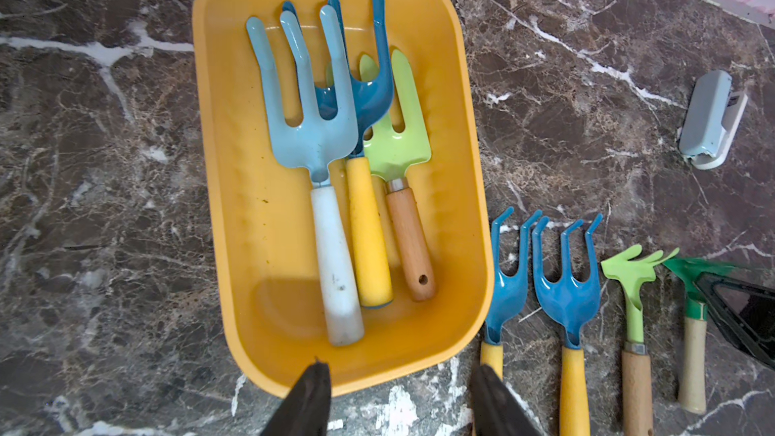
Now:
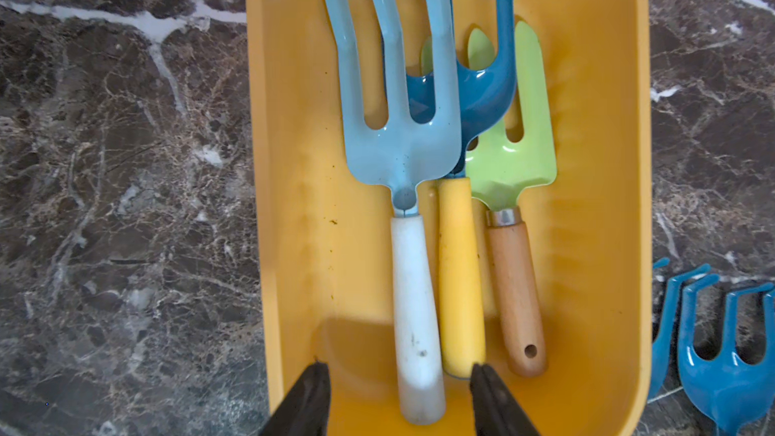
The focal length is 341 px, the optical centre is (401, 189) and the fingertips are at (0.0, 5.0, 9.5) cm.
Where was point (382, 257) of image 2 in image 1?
[306, 225]
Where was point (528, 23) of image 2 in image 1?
[400, 50]
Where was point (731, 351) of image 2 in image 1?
[569, 274]
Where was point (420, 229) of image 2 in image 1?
[333, 195]
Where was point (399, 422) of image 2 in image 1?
[327, 349]
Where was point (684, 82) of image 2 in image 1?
[513, 90]
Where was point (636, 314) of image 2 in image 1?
[481, 241]
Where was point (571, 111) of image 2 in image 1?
[434, 108]
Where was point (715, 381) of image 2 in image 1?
[562, 298]
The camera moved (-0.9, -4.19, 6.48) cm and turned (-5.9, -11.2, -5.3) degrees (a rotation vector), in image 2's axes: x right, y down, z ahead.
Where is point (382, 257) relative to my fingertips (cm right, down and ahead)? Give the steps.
In image 1: (306, 225)
Lens distortion: small
Without the rotation = (306, 225) rotated by (5.9, 11.2, 5.3) degrees = (374, 184)
Parallax in y = 184 - 257 = -73 px
Pixels from centre = 184 - 189 = -5 px
Depth = (focal length · move down - pixels from centre · move ahead) / parallax = (341 · (-4.19) - (-5) · 6.48) / (-73) = (-1428.79 - (-32.4)) / (-73) = -1396.39 / (-73) = 19.1 cm
Right of the camera ≈ -1.1 cm
Down from the camera ≈ 3.6 cm
From the fingertips = (right, down, depth) - fingertips = (-1.1, 3.6, 19.1) - (0.0, 5.0, 9.5) = (-1.1, -1.4, 9.6) cm
Would the fingertips close on that exact spot? no
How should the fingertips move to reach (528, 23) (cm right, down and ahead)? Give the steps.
In image 1: (400, 50)
Lens distortion: small
Without the rotation = (400, 50) rotated by (5.9, 11.2, 5.3) degrees = (485, 7)
Parallax in x = 485 - 528 = -43 px
Pixels from centre = 485 - 401 = 84 px
Depth = (focal length · move right - pixels from centre · move ahead) / parallax = (341 · (-0.9) - 84 · 6.48) / (-43) = (-306.9 - 544.32) / (-43) = -851.22 / (-43) = 19.8 cm
Right of the camera ≈ 7.4 cm
Down from the camera ≈ -9.1 cm
From the fingertips = (right, down, depth) - fingertips = (7.4, -9.1, 19.8) - (0.0, 5.0, 9.5) = (7.4, -14.1, 10.3) cm
Would the fingertips close on that exact spot? no
